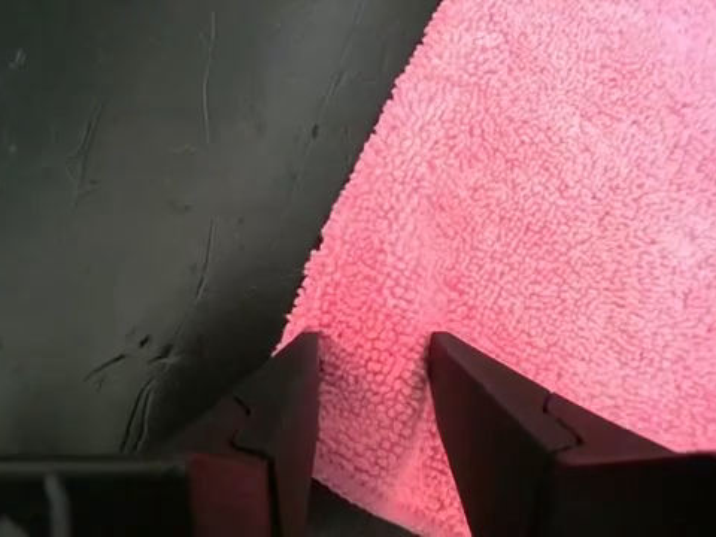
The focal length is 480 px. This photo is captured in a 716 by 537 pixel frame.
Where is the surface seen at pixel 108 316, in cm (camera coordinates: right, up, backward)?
(-5.6, -1.1, -10.5)

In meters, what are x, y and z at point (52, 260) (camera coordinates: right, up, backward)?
(-0.069, 0.002, -0.104)

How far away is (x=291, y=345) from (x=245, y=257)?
0.097ft

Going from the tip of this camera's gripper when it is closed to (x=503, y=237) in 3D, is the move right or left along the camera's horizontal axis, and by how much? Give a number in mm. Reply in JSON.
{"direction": "right", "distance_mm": 32}

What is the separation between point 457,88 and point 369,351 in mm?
70

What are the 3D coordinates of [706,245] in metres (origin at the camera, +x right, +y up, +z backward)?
(0.094, 0.006, -0.135)

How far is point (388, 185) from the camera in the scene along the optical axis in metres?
0.12

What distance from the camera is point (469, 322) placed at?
11.7 cm

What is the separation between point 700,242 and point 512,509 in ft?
0.34

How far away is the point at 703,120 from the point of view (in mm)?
138

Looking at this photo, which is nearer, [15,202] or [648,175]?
[15,202]

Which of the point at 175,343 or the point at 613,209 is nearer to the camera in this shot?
the point at 175,343

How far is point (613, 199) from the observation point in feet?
0.43

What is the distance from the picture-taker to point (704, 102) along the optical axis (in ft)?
0.46

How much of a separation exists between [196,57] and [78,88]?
29 millimetres

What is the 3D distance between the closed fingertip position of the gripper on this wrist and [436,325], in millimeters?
16

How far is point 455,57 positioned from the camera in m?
0.12

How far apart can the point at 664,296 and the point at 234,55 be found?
129mm

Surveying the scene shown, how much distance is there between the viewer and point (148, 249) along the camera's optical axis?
0.361ft

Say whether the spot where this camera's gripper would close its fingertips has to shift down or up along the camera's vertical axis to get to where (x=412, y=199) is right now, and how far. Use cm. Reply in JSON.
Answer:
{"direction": "up", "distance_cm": 3.7}

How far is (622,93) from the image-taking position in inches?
5.27

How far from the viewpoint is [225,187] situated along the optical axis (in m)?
0.12

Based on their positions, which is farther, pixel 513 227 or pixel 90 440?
pixel 513 227

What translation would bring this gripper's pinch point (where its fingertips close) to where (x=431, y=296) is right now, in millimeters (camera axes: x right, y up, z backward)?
(13, 14, -6)

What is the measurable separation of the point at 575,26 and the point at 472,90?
36 mm
